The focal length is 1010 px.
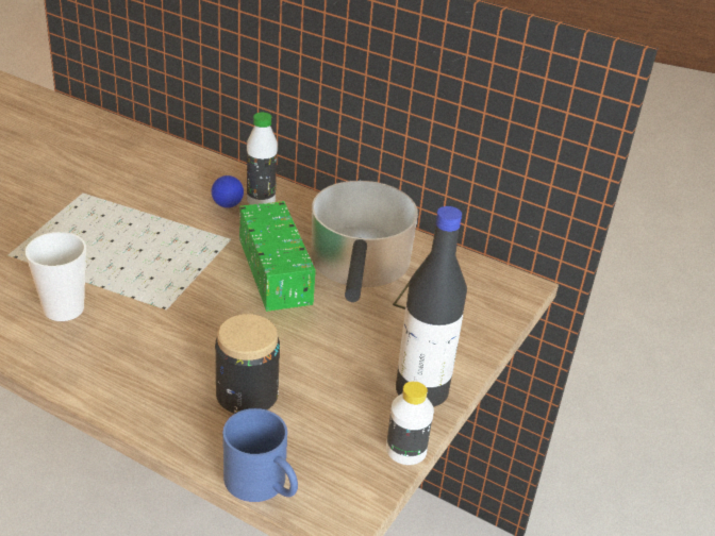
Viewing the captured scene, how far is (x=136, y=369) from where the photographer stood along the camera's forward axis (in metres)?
1.424

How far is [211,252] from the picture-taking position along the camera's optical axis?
165.7cm

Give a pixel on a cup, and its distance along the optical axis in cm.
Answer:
(61,280), 143.7 cm

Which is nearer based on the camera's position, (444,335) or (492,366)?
(444,335)

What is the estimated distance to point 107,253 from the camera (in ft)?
5.361

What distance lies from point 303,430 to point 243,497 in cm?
14.4

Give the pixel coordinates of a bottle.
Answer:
(261, 161)

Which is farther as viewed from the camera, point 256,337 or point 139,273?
point 139,273

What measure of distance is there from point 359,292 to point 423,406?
20.7 centimetres

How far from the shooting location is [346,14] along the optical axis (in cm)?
185.4

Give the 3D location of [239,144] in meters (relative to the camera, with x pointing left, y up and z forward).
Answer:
(0.252, 0.266, 2.156)

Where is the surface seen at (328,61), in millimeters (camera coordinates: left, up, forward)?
(56, 395, 1928)

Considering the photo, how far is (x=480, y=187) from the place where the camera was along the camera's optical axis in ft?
6.221

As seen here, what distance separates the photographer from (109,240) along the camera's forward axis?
1662mm

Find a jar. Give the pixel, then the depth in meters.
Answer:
(247, 363), 1.307 meters

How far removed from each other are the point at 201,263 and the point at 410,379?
438mm

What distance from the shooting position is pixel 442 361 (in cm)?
135.9

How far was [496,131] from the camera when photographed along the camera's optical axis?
1818mm

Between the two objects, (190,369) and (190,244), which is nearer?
(190,369)

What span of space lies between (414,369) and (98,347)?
462 millimetres
